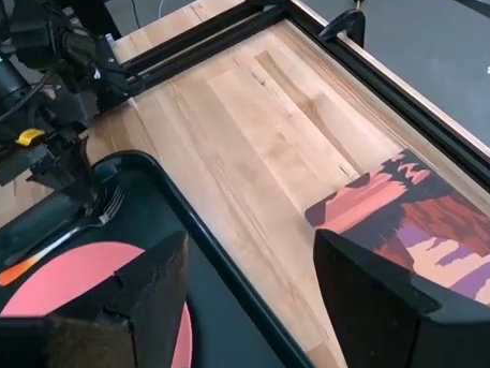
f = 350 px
Say whether the tray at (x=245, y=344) is less than 120mm from the pincer tips.
A) No
B) Yes
A
